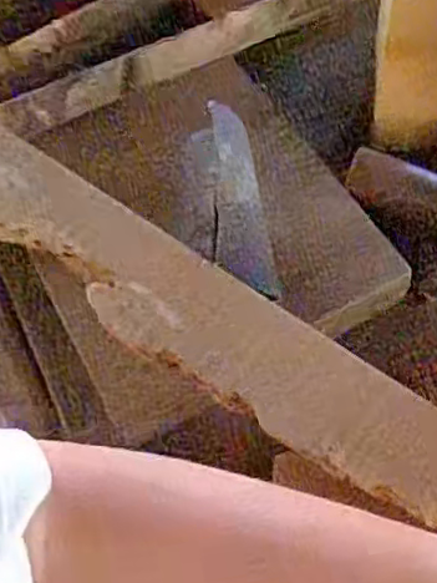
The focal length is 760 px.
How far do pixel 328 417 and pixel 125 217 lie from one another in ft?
0.458

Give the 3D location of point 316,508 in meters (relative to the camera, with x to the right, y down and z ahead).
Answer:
(0.037, 0.081, 0.281)

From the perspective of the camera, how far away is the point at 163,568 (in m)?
0.266

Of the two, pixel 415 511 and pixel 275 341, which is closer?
pixel 415 511

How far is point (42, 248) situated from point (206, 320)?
0.093m

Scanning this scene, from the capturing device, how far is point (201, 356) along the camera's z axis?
0.346m

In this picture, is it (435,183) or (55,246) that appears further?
(435,183)

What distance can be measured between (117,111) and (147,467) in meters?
0.254

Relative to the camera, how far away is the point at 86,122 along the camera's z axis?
18.11 inches

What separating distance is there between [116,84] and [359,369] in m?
0.236

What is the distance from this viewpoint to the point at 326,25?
0.474 metres

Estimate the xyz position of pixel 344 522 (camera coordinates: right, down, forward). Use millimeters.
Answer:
(46, 85, 277)

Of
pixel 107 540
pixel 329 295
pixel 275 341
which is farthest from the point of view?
pixel 329 295

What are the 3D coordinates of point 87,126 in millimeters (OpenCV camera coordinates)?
(-76, -96, 460)

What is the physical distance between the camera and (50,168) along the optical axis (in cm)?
39.4

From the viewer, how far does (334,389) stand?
329 mm

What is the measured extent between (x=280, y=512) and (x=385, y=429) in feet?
0.216

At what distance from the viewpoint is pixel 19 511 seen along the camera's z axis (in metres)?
0.247

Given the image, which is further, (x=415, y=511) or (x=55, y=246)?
(x=55, y=246)

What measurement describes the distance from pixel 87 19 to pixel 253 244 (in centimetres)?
19.2

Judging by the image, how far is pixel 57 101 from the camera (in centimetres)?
44.6

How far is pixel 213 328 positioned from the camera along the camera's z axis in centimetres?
35.0

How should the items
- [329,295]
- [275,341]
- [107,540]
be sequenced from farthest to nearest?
[329,295] > [275,341] > [107,540]
